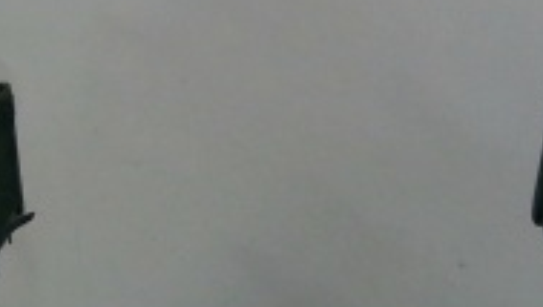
Could you tell me how far apart point (239,87) and point (12,81) really are, in inches? Leave out the unit. -> 2.7
What depth does the camera see point (185,142) at, in inches? Leave out the unit. -> 7.0
how far between point (400,27) and point (228,130)
(in inches) Leave out the unit. -> 2.7
How far is point (228,130) from me, looking through this camera, in inches? Leave out the unit. -> 7.1
Give me the range from the camera to point (239,87). (in inches) Leave out the unit. -> 7.4
i need the depth for point (475,107)
(in inches) Leave out the unit. -> 7.5
Distance of point (400,27) from the lens, in inches? Leave out the unit. -> 8.0
Find the real distance, not the image one, between point (377,242) and point (475,107). (in inches) Leave out the unit. -> 2.1
